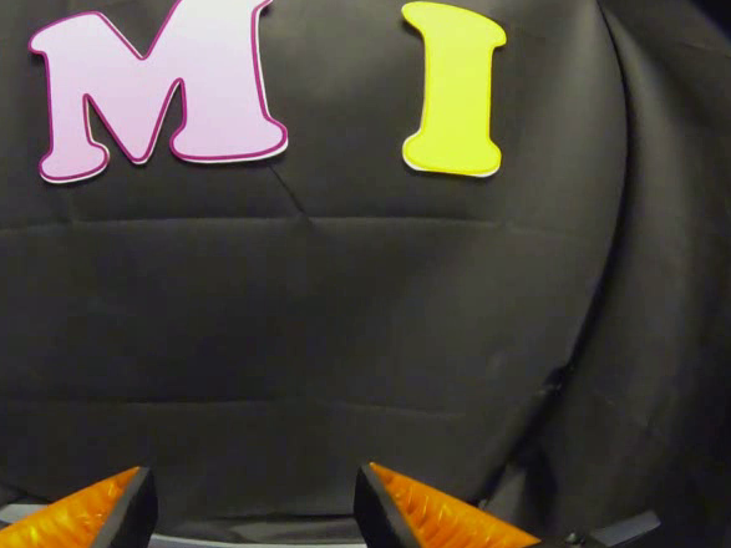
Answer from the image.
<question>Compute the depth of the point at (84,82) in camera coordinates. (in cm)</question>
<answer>41.4 centimeters</answer>
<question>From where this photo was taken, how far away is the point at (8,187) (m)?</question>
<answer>0.424 meters</answer>
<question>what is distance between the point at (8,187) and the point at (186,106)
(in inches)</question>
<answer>12.2 inches</answer>
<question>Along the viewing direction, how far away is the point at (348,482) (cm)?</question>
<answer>73.6 centimeters</answer>
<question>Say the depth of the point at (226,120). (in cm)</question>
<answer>48.5 centimeters</answer>
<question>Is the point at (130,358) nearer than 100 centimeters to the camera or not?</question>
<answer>yes</answer>
